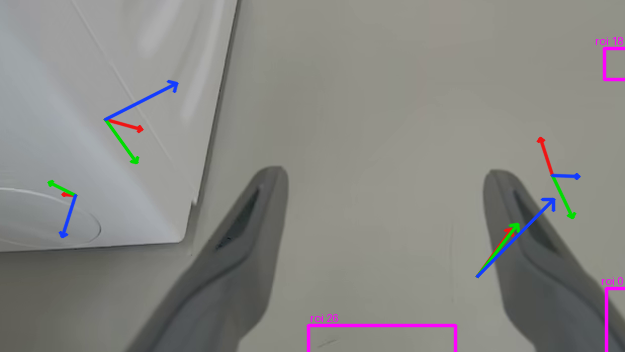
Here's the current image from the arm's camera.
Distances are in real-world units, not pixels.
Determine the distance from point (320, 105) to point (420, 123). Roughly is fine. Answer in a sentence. My estimate is 111 millimeters.
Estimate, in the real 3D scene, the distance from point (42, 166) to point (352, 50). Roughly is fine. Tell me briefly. Straight line: 355 millimeters.
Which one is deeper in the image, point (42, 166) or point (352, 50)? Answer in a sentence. The more distant is point (352, 50).
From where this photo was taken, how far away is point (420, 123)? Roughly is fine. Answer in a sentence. It's about 506 millimeters away.
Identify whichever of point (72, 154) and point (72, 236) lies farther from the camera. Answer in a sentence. Point (72, 236) is farther.
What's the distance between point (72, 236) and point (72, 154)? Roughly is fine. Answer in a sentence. It comes to 129 millimeters.
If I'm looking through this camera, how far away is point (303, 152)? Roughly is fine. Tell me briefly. About 508 millimeters.
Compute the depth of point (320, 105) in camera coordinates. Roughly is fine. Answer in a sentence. Its depth is about 540 millimeters.
